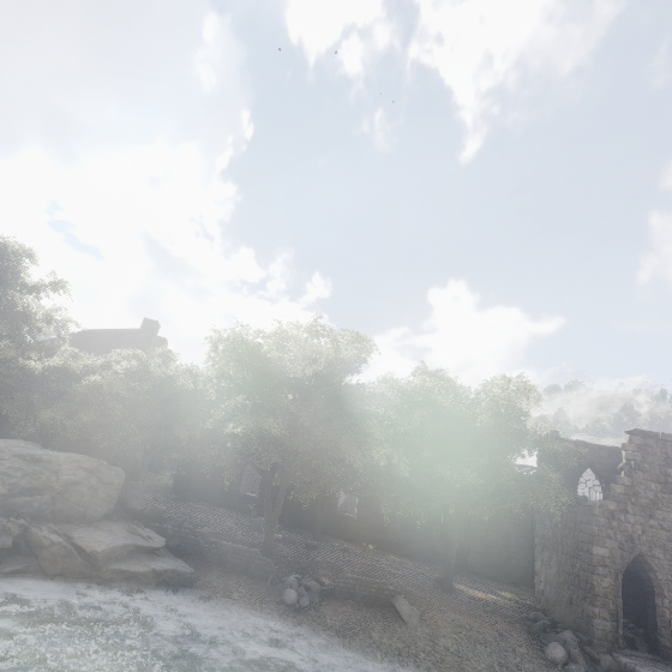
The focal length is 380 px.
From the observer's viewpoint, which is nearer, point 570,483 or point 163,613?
point 163,613

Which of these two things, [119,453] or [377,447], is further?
[119,453]

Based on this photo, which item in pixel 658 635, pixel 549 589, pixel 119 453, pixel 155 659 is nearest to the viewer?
pixel 155 659

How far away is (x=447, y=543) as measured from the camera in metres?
25.4

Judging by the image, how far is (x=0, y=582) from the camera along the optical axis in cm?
1106

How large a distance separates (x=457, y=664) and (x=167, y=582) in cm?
1097

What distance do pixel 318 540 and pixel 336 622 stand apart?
11531mm

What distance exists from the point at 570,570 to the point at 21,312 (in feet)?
106

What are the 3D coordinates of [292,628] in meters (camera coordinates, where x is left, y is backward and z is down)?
(1.57, -13.26, 10.53)

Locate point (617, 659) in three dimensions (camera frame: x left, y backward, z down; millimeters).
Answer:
(-11423, -15265, 13230)

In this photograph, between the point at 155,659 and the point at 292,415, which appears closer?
the point at 155,659

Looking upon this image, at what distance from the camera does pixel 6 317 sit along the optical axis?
21125 millimetres

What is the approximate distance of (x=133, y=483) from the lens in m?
18.7

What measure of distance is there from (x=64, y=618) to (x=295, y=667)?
711cm

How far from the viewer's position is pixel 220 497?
31281mm

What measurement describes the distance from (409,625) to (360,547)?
11820 millimetres

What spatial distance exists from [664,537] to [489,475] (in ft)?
25.1

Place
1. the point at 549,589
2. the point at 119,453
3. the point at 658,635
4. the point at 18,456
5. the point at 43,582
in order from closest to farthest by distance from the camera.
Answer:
the point at 43,582
the point at 18,456
the point at 658,635
the point at 549,589
the point at 119,453

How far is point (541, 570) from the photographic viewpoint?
70.6ft

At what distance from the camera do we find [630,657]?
15700 millimetres

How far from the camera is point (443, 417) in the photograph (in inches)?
824

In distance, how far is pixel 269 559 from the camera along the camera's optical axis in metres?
16.2

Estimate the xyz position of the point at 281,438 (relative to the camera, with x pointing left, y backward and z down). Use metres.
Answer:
(2.75, -18.97, 5.25)
